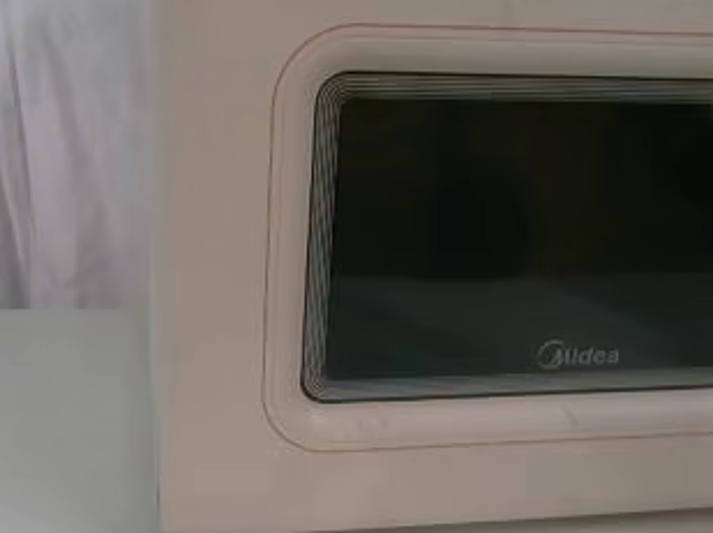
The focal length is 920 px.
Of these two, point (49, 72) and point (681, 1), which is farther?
point (49, 72)

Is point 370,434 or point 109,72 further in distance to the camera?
point 109,72

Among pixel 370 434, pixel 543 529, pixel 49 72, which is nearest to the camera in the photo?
pixel 370 434

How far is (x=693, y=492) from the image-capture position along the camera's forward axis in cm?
40.2

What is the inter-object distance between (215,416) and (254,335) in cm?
3.5

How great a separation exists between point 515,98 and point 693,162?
7.8 centimetres

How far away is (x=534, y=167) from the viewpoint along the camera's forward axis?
33.9cm

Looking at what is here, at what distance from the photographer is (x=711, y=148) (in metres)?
0.353

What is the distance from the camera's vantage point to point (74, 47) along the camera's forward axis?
625 millimetres

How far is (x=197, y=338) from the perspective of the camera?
0.323m

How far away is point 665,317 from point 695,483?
0.261ft

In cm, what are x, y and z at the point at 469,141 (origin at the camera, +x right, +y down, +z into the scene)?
(3.9, -4.3, 32.8)

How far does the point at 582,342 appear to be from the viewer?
0.372 m

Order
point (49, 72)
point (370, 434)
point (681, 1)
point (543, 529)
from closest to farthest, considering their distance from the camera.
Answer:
point (681, 1) → point (370, 434) → point (543, 529) → point (49, 72)

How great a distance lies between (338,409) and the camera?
1.157ft

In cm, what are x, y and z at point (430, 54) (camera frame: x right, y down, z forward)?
(2.4, -7.0, 30.8)

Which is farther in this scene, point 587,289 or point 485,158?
point 587,289

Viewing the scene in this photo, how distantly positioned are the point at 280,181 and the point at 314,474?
119mm

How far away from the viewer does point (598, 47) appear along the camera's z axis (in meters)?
0.321

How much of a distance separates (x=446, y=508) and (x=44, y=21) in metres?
0.437

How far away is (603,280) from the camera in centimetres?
36.4

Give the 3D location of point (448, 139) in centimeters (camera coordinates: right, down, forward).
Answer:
(3.2, -4.4, 32.6)

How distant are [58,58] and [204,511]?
0.394 metres
